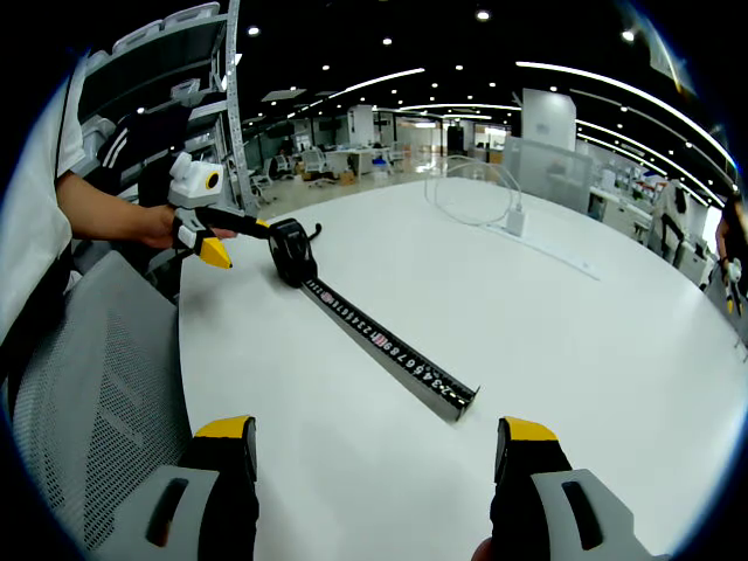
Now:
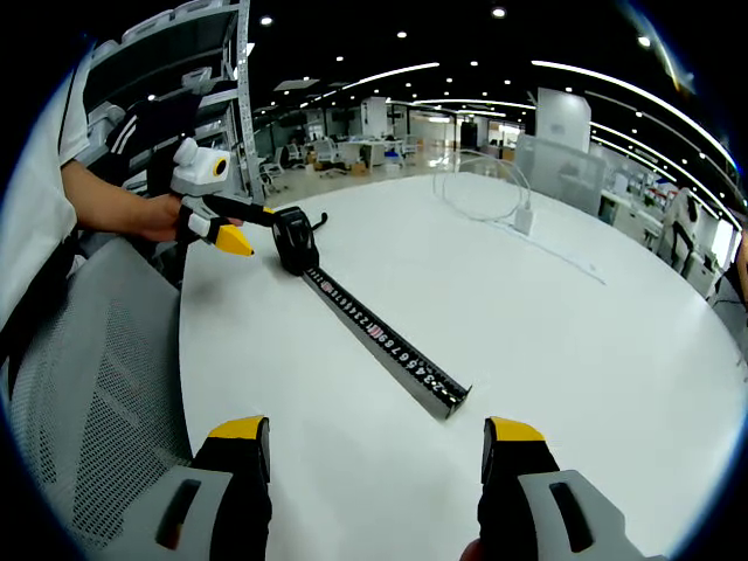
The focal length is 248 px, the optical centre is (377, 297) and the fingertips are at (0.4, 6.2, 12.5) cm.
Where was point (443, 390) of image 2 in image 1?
[451, 393]
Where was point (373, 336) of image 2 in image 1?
[378, 344]
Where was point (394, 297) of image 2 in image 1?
[394, 305]
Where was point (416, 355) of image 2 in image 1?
[422, 361]
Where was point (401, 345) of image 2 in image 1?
[407, 352]
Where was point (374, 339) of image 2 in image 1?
[379, 347]
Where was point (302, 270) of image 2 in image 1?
[300, 282]
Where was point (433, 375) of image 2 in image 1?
[440, 380]
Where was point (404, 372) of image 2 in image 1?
[412, 378]
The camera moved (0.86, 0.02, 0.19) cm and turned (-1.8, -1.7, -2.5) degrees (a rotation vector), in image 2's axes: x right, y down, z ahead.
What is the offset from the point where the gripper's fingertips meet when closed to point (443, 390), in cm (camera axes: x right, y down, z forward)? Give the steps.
Match in image 1: (451, 393)
Lens distortion: too large to triangulate
Depth: about 17.2 cm
Right of the camera: about 5.0 cm
Down from the camera: about 6.9 cm
Offset = (right, down, depth) - fingertips = (5.0, 6.9, 17.2) - (0.4, 6.2, 12.5) = (4.6, 0.7, 4.7) cm
Would the fingertips close on that exact spot? no
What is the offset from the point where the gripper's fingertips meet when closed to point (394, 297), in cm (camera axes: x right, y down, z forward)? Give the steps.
Match in image 1: (394, 305)
Lens distortion: small
Corrected for the turn = (394, 305) rotated by (1.8, 1.7, 2.5) degrees = (401, 298)
Shift in x = 401 - 394 = 7 px, too small to triangulate
Depth: about 28.0 cm
Right of the camera = (x - centre x) * depth / focal length = (394 - 377) * 28.0 / 248 = 1.9 cm
Down from the camera = (y - centre y) * depth / focal length = (297 - 297) * 28.0 / 248 = 0.0 cm
Offset = (right, down, depth) - fingertips = (1.9, 0.0, 28.0) - (0.4, 6.2, 12.5) = (1.5, -6.2, 15.5) cm
Would the fingertips close on that exact spot? no
